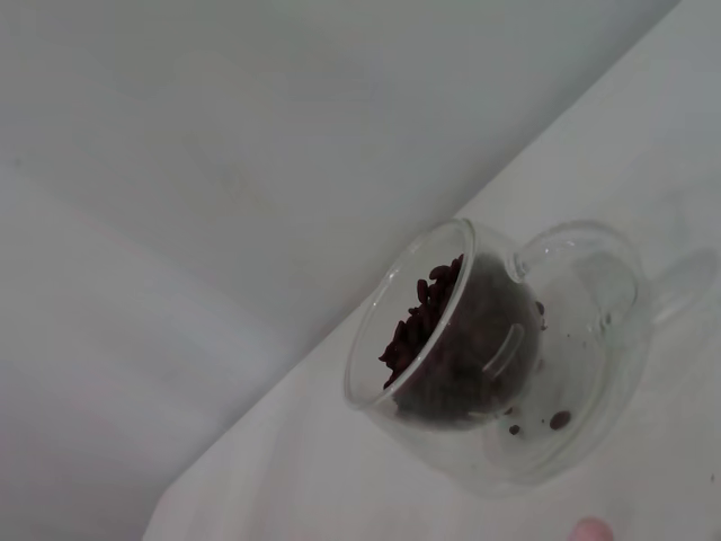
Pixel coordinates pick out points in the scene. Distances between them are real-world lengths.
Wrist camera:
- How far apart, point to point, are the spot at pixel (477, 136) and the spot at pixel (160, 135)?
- 21.5 cm
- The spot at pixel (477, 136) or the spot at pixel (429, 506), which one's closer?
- the spot at pixel (429, 506)
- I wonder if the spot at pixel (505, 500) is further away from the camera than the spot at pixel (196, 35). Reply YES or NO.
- NO
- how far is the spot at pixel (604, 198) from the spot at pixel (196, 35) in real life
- 26.9 cm
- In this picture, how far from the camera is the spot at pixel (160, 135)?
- 47.1 cm
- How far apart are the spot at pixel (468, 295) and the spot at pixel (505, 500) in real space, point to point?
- 8.7 cm
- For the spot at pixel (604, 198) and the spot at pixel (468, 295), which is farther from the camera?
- the spot at pixel (604, 198)
